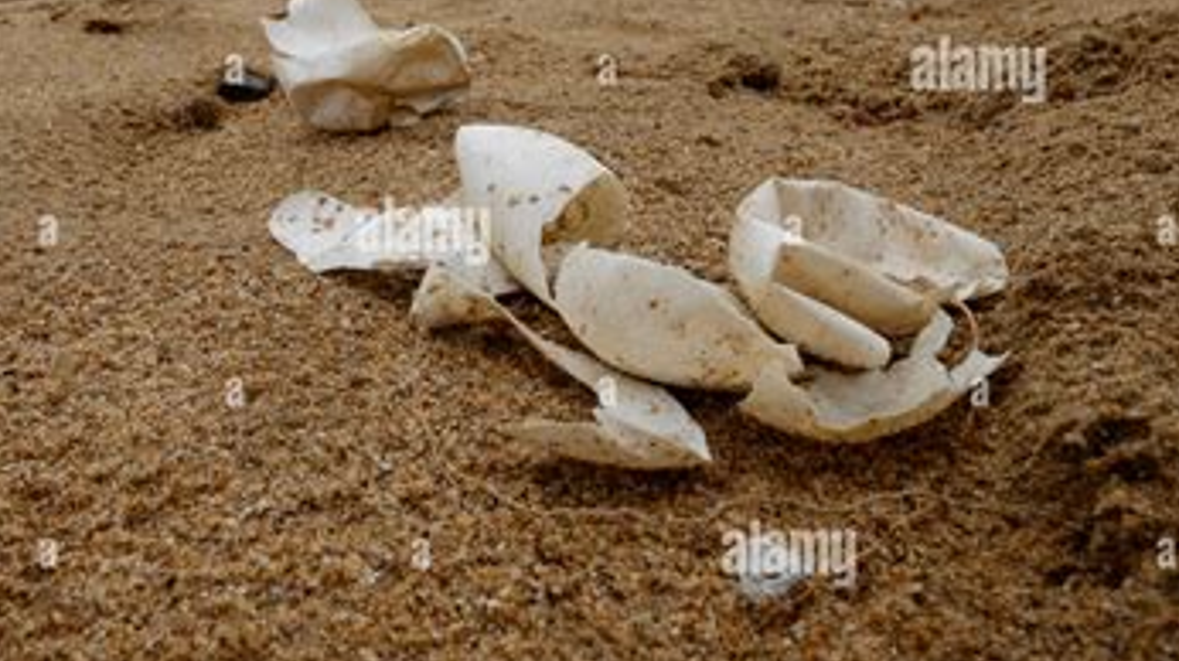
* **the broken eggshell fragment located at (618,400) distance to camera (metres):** 0.194
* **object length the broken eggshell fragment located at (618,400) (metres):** 0.042
